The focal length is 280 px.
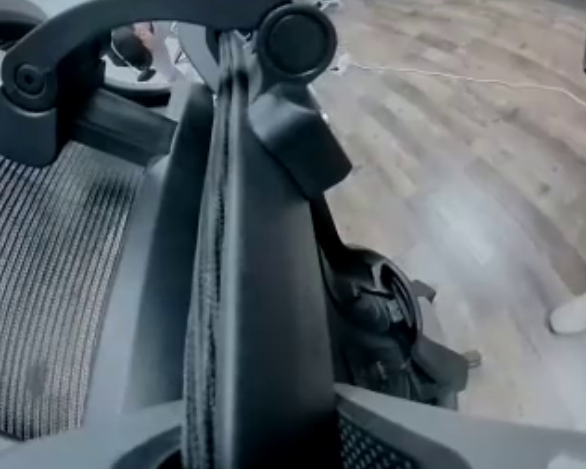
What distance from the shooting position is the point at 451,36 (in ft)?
4.744

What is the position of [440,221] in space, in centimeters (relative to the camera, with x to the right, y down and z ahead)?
(60.2, -5.8, 107.5)

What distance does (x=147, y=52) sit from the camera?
1.174 m

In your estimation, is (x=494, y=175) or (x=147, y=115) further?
(x=494, y=175)

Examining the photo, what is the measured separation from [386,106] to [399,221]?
77.4cm

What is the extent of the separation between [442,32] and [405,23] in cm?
40.5

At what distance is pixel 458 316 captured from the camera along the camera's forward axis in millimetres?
886

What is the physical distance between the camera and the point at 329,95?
1916 millimetres

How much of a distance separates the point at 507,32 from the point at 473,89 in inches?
21.08

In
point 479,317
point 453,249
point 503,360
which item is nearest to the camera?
point 503,360

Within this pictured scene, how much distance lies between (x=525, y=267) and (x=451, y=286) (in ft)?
0.890

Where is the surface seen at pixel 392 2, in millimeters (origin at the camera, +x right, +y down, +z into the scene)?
(878, -2044, 2019)

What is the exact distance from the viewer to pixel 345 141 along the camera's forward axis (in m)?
1.612

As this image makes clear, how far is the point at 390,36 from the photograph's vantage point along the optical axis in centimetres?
181.0

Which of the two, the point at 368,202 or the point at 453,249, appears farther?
the point at 368,202

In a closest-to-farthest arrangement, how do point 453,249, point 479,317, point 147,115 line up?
point 147,115
point 479,317
point 453,249

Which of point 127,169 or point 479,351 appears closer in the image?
point 127,169

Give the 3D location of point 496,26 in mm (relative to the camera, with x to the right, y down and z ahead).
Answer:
(1214, -1256, 1263)

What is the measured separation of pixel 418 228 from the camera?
1.121 m

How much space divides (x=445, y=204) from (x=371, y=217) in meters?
0.336

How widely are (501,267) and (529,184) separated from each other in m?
0.359

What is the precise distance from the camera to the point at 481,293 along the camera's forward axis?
0.870 metres

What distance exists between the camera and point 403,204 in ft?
3.979
